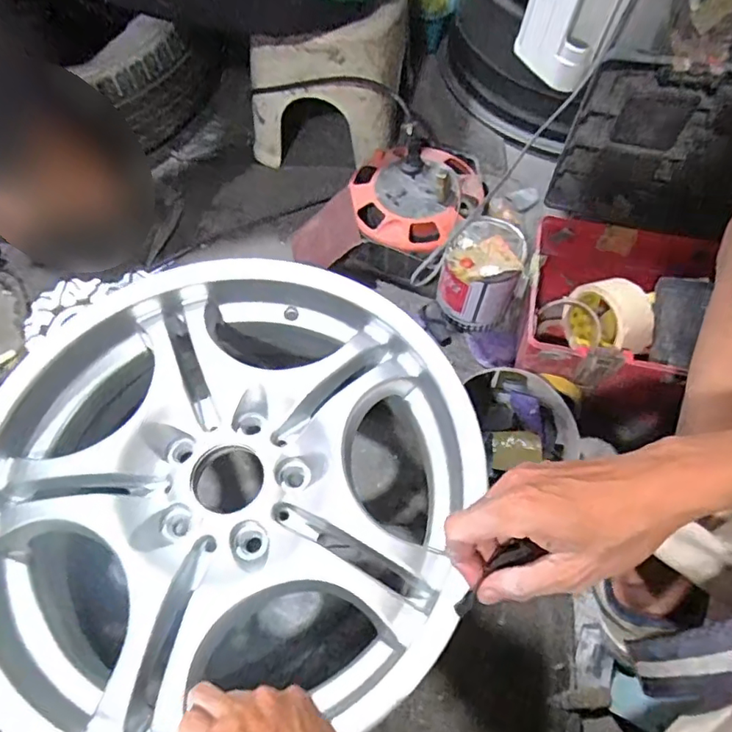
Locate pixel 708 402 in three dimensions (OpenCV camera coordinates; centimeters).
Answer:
(28.9, 3.1, 46.6)

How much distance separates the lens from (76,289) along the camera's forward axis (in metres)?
0.76

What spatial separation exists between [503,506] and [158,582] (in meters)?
0.30

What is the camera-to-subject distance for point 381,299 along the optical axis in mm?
564

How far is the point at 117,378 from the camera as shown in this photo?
588mm

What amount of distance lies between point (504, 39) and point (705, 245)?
436 mm

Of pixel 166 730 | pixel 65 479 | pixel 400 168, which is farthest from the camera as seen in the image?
pixel 400 168

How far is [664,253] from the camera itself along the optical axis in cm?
68.4

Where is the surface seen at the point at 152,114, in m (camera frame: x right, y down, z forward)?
(-0.313, -0.369, 0.809)

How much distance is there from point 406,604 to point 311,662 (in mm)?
197

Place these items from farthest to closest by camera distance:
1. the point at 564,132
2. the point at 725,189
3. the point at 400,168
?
the point at 564,132, the point at 400,168, the point at 725,189

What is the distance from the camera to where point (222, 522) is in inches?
19.47

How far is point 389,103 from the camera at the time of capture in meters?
0.78

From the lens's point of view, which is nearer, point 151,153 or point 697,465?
point 697,465

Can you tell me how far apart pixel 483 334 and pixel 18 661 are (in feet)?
2.03

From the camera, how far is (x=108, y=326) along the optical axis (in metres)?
0.57

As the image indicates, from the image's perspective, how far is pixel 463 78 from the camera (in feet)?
3.02

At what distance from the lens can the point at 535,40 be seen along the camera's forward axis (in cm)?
54.9

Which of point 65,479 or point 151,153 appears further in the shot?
point 151,153

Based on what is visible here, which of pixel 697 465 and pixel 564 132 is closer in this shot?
pixel 697 465

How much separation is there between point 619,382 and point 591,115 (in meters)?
0.29

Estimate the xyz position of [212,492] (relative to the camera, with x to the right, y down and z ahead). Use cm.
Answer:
(-18.4, 15.1, 66.4)

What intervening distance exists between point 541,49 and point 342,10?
0.818ft
